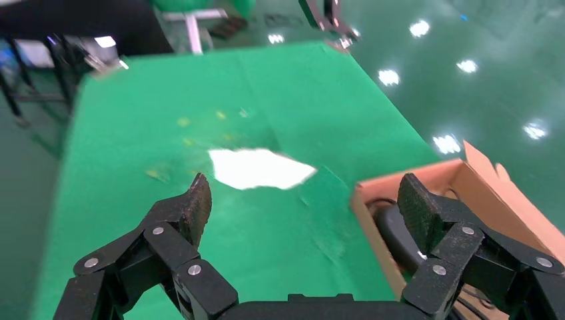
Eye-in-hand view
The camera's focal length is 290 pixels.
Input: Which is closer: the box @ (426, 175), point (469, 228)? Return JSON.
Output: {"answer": "point (469, 228)"}
